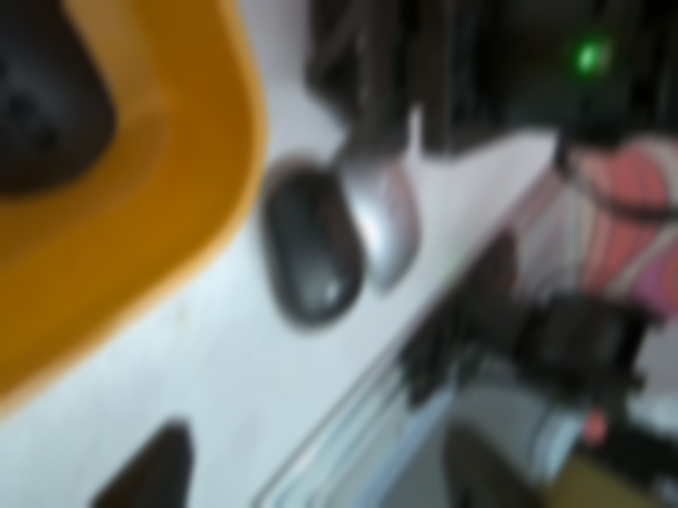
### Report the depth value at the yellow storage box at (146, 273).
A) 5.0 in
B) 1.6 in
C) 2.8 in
A

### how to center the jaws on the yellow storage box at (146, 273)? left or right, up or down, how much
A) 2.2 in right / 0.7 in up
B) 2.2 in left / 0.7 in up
B

